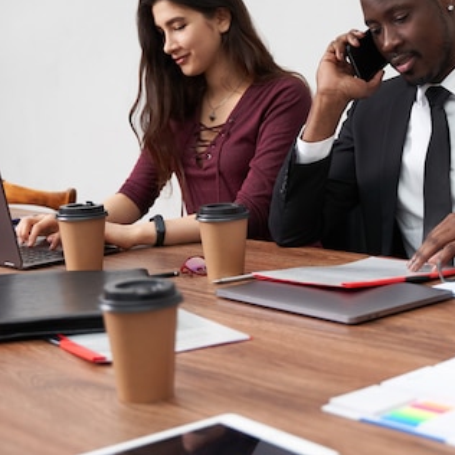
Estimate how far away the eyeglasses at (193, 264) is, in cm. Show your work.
Edges: (180, 267), (206, 267)
Actual size across the line of sight ≈ 4.7 cm
Apparent size = 206 − 180 = 26 px
Focal length ≈ 940 px
Distance = focal length × actual size ÷ apparent size = 940 × 4.7 ÷ 26 = 169.9 cm
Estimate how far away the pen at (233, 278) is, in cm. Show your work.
Edges: (213, 282), (253, 276)
Actual size across the line of sight ≈ 6.8 cm
Apparent size = √((253 − 213)² + (282 − 276)²) = 40 px
Distance = focal length × actual size ÷ apparent size = 940 × 6.8 ÷ 40 = 159.8 cm
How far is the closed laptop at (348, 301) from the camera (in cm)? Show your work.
Edges: (215, 293), (451, 298)
Actual size across the line of sight ≈ 34.3 cm
Apparent size = √((451 − 215)² + (298 − 293)²) = 236 px
Distance = focal length × actual size ÷ apparent size = 940 × 34.3 ÷ 236 = 136.6 cm
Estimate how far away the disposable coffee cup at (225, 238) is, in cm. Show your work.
Edges: (221, 203), (221, 280)
Actual size across the line of sight ≈ 12.8 cm
Apparent size = 280 − 203 = 77 px
Distance = focal length × actual size ÷ apparent size = 940 × 12.8 ÷ 77 = 156.3 cm
